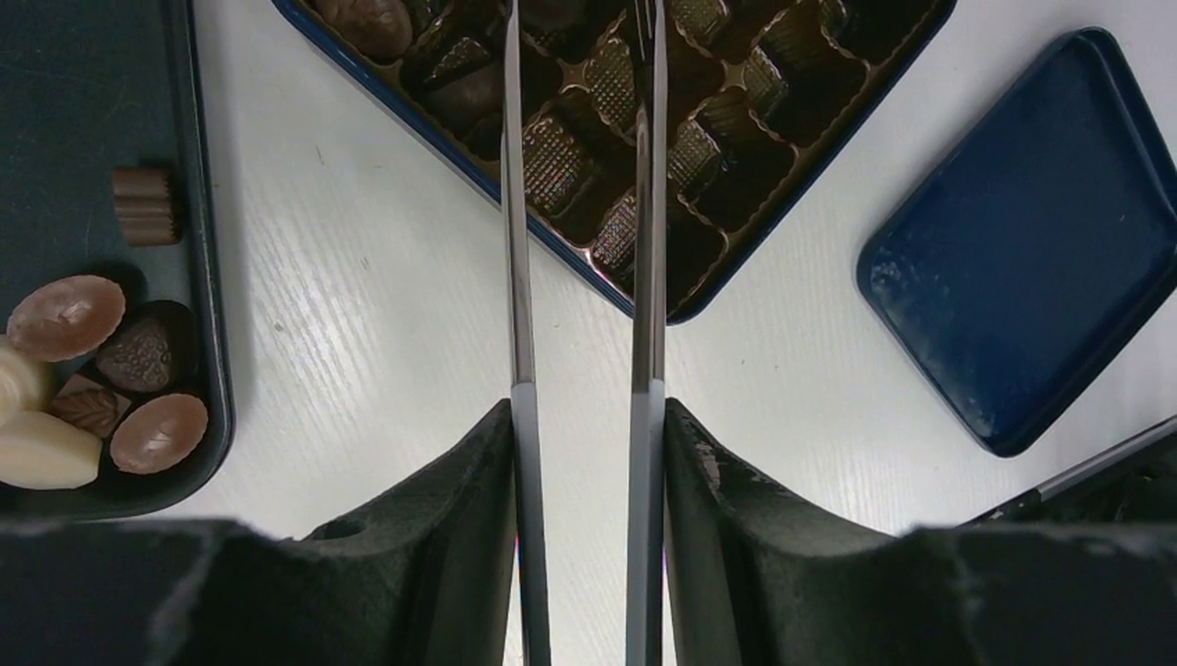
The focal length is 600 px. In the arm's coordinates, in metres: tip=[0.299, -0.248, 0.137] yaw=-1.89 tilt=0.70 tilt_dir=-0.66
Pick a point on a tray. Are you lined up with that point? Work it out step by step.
Tray: at (100, 110)
Spot straight below the gripper: (516, 316)
Gap right in the picture ≈ -0.142 m
Gap up in the picture ≈ 0.083 m
Picture right, in the arm's axes = (cos(yaw), sin(yaw)) = (cos(-1.89), sin(-1.89)) = (-0.314, -0.949)
Picture up, in the arm's axes = (-sin(yaw), cos(yaw)) = (0.949, -0.314)
Move = gap right × picture right + gap up × picture up = -0.142 × (-0.314, -0.949) + 0.083 × (0.949, -0.314) = (0.123, 0.109) m
New position = tip + move = (0.299, -0.248) + (0.123, 0.109) = (0.422, -0.139) m
Length of the move = √(0.123² + 0.109²) = 0.164 m
Lined up (within 0.02 m)? 0.164 ≥ 0.02, so no
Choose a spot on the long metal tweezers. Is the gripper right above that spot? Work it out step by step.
Long metal tweezers: at (525, 410)
Spot straight below the gripper: (516, 316)
Gap right in the picture ≈ -0.018 m
Gap up in the picture ≈ 0.007 m (as if seen from straight overhead; perspective puts the point's pixel below the landing spot)
Picture right, in the arm's axes = (cos(yaw), sin(yaw)) = (cos(-1.89), sin(-1.89)) = (-0.314, -0.949)
Picture up, in the arm's axes = (-sin(yaw), cos(yaw)) = (0.949, -0.314)
Move = gap right × picture right + gap up × picture up = -0.018 × (-0.314, -0.949) + 0.007 × (0.949, -0.314) = (0.012, 0.015) m
New position = tip + move = (0.299, -0.248) + (0.012, 0.015) = (0.311, -0.233) m
Length of the move = √(0.012² + 0.015²) = 0.019 m
Lined up (within 0.02 m)? 0.019 < 0.02, so yes
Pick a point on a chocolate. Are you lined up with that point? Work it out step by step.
Chocolate: at (67, 315)
Spot straight below the gripper: (516, 316)
Gap right in the picture ≈ -0.157 m
Gap up in the picture ≈ 0.014 m
Picture right, in the arm's axes = (cos(yaw), sin(yaw)) = (cos(-1.89), sin(-1.89)) = (-0.314, -0.949)
Picture up, in the arm's axes = (-sin(yaw), cos(yaw)) = (0.949, -0.314)
Move = gap right × picture right + gap up × picture up = -0.157 × (-0.314, -0.949) + 0.014 × (0.949, -0.314) = (0.063, 0.145) m
New position = tip + move = (0.299, -0.248) + (0.063, 0.145) = (0.362, -0.103) m
Length of the move = √(0.063² + 0.145²) = 0.158 m
Lined up (within 0.02 m)? 0.158 ≥ 0.02, so no
